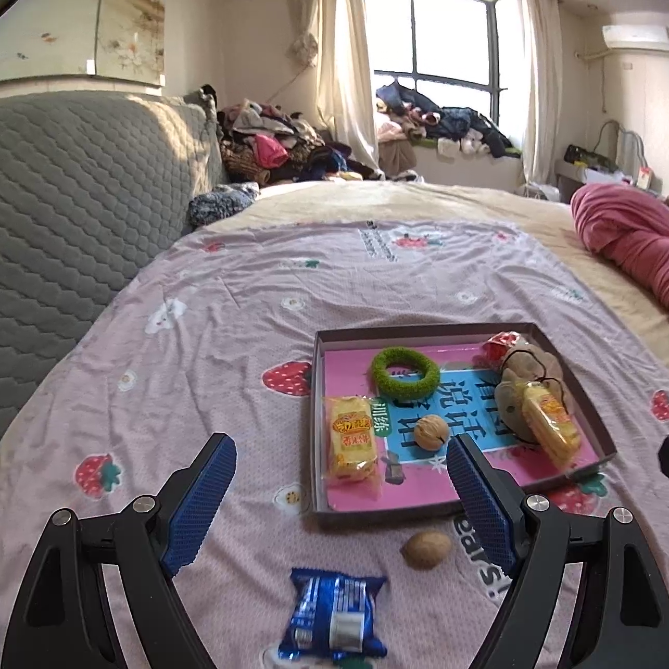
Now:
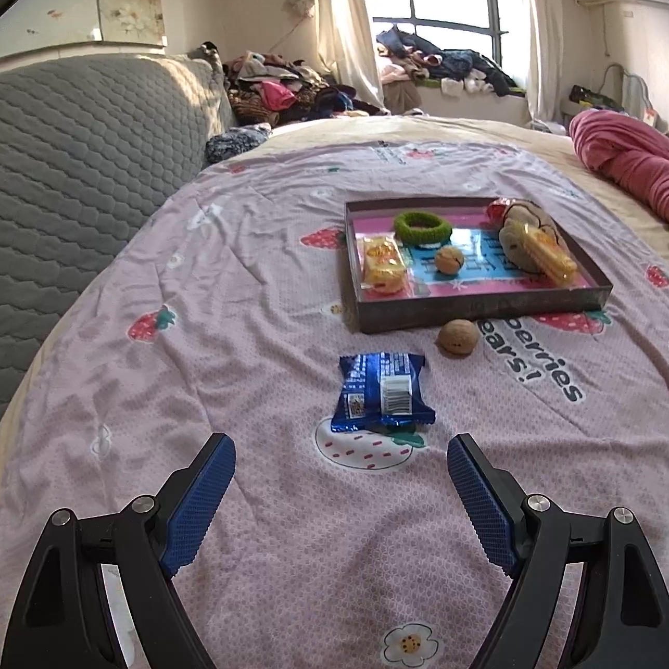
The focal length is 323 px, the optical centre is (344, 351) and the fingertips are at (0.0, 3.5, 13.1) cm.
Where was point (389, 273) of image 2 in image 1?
[356, 466]
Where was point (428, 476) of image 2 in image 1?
out of view
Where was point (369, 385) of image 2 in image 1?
[319, 621]
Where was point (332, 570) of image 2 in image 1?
out of view
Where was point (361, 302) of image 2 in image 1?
[319, 508]
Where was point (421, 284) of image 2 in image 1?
[395, 464]
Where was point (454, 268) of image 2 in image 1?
[437, 446]
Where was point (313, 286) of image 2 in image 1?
[269, 457]
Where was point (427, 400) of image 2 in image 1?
[382, 627]
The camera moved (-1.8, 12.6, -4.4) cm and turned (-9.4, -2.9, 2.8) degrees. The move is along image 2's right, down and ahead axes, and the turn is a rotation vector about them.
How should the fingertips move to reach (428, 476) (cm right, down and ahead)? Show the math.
Match in image 1: out of view, so can't triangulate
Depth by eye ≈ 18.9 cm
Right of the camera ≈ 5.3 cm
Down from the camera ≈ 8.0 cm
From the fingertips = (right, down, depth) - fingertips = (5.3, 8.0, 18.9) - (0.0, 3.5, 13.1) = (5.3, 4.5, 5.8) cm
Between the fingers? no
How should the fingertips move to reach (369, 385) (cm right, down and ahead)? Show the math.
Match in image 1: (319, 621)
Lens distortion: too large to triangulate
Depth by eye ≈ 22.6 cm
Right of the camera = (x - centre x) × depth / focal length = (369 - 344) × 22.6 / 323 = 1.7 cm
Down from the camera = (y - centre y) × depth / focal length = (385 - 351) × 22.6 / 323 = 2.4 cm
From the fingertips = (right, down, depth) - fingertips = (1.7, 2.4, 22.6) - (0.0, 3.5, 13.1) = (1.7, -1.1, 9.5) cm
Between the fingers? no
